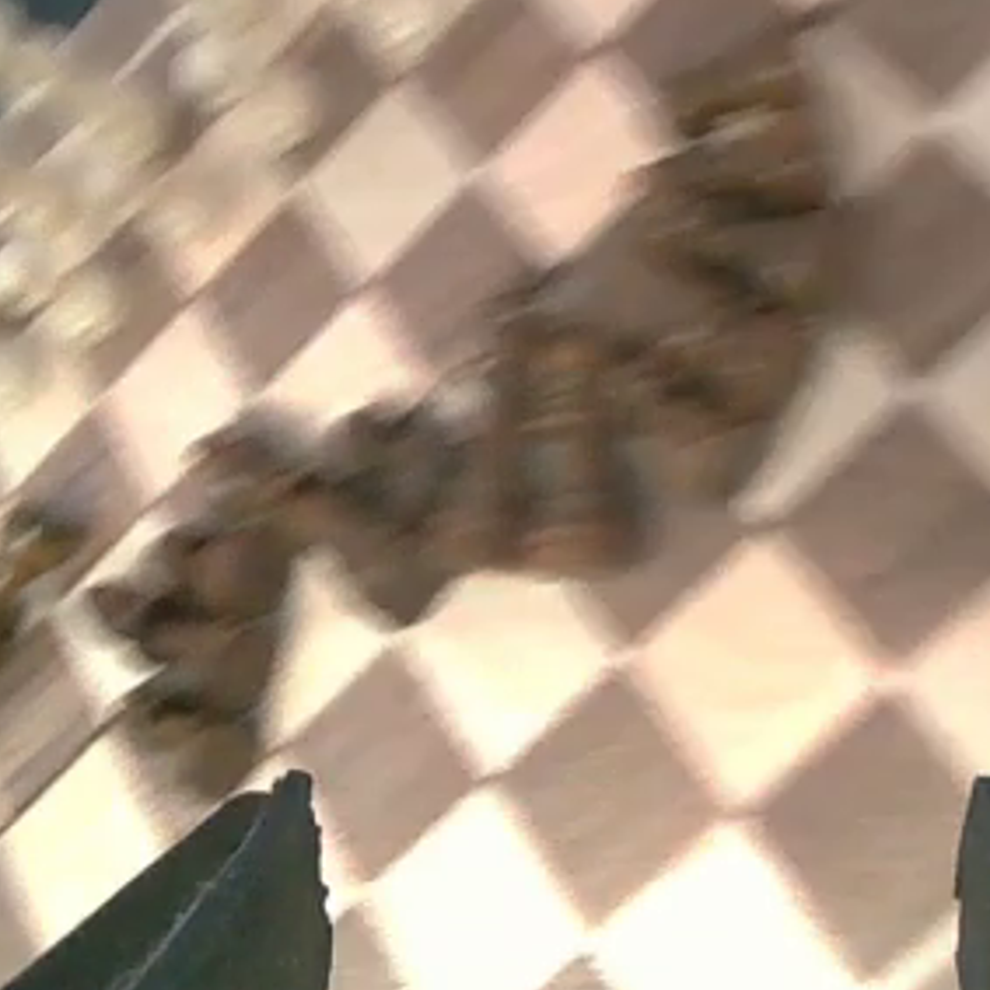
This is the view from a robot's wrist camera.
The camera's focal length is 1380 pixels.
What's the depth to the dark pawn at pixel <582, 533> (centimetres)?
About 20.8 cm
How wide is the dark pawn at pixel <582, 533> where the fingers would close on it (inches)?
About 0.6 in
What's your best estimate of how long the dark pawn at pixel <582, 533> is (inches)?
About 1.5 in
